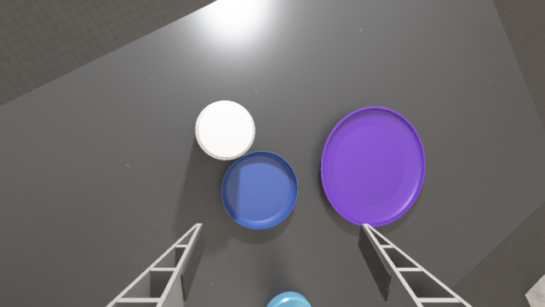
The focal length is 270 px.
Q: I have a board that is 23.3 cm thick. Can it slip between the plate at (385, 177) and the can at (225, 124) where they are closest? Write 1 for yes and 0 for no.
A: 0
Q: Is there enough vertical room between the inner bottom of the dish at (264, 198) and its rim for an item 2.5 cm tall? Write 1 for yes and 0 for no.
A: 0
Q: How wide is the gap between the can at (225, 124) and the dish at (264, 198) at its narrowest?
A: 1.0 cm
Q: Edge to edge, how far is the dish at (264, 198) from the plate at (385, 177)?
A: 4.6 cm
